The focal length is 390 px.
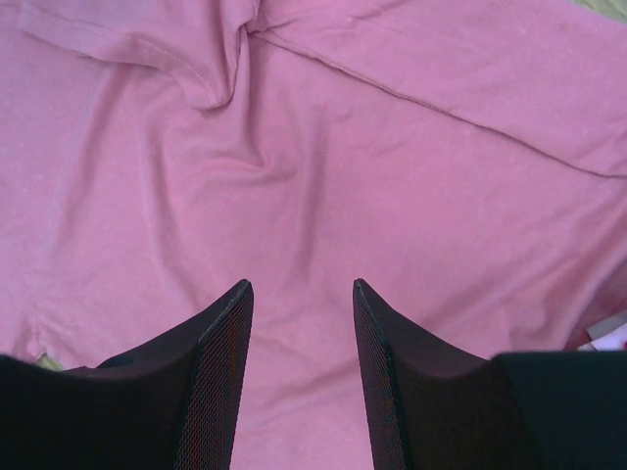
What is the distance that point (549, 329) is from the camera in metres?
0.244

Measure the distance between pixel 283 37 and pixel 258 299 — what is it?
0.600 ft

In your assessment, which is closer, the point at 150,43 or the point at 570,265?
the point at 570,265

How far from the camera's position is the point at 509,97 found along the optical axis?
24.3 centimetres

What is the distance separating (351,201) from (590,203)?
0.497 feet

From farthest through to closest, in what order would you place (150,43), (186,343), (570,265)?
(150,43) → (570,265) → (186,343)

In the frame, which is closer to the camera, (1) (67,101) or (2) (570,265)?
(2) (570,265)

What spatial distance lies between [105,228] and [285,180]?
146 millimetres

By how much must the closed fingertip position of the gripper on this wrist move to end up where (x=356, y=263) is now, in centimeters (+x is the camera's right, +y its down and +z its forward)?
(3.3, -0.1, 11.6)

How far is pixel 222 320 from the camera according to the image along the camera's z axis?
10.3cm

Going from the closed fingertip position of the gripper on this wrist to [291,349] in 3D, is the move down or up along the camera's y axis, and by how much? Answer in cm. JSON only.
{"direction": "down", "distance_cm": 6.1}

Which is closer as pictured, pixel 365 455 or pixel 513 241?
pixel 513 241

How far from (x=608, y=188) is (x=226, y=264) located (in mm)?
257

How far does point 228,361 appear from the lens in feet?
0.357

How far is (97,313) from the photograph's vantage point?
0.298 m

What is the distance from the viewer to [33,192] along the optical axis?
0.298 meters

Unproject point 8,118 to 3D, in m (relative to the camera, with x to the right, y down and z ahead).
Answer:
(-0.240, -0.092, 0.296)

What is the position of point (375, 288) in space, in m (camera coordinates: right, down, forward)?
(0.041, 0.035, 0.264)

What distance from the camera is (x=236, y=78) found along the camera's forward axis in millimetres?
269

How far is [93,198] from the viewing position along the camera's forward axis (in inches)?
11.46

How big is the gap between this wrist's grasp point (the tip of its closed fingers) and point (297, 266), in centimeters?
12.3

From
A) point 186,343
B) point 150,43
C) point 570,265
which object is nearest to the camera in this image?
point 186,343

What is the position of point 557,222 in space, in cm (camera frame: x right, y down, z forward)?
(15.5, -0.9, 24.4)

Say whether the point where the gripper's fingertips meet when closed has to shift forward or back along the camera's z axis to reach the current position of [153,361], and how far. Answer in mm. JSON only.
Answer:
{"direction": "back", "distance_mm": 75}

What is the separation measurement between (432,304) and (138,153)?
237 mm

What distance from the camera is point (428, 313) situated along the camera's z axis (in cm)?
26.0

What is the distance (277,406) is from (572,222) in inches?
9.34
